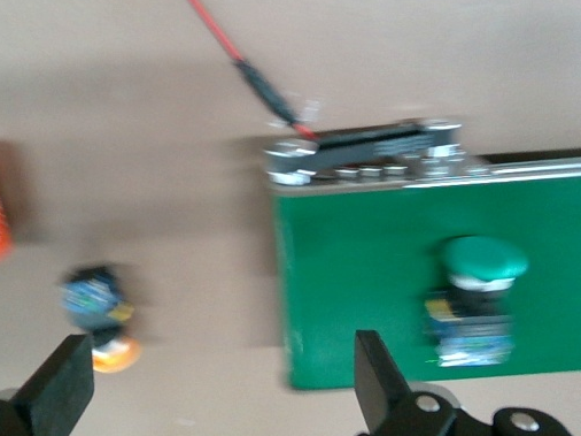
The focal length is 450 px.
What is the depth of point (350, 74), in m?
0.304
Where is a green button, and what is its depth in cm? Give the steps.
Location: (483, 258)
Edge pixels: (444, 258), (526, 258)
Apparent size = 526 - 444 = 82 px
Actual size ≈ 5.0 cm
Depth = focal length × actual size / apparent size = 450 × 5.0 / 82 = 27.4 cm
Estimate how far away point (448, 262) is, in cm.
27.7
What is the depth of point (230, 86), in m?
0.306
